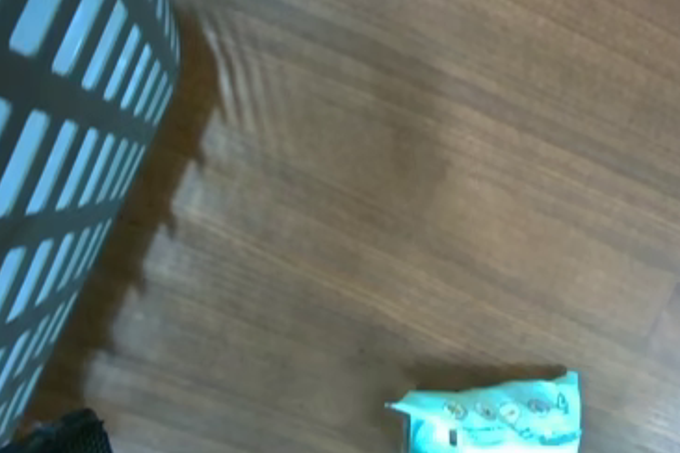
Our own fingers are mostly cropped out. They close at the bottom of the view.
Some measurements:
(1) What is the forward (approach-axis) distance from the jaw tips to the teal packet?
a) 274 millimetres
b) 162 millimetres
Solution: b
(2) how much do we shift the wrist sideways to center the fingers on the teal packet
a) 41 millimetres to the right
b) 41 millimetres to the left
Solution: a
